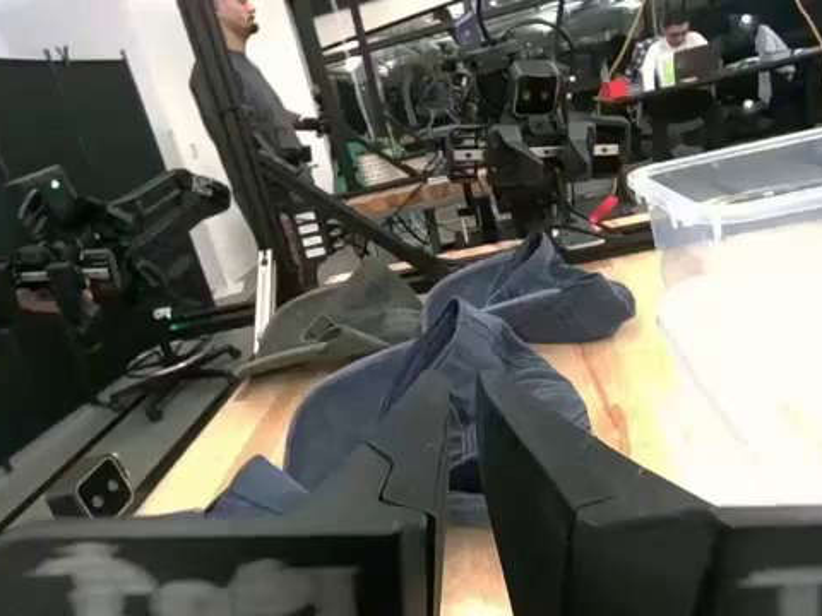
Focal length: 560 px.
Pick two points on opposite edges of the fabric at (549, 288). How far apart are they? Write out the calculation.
Real size ≈ 20.4 cm
Endpoints: (434, 288), (625, 288)
Size in pixels = 625 - 434 = 191 px
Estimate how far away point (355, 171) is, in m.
2.143
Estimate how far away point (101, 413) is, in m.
2.859
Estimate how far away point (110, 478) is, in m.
0.434
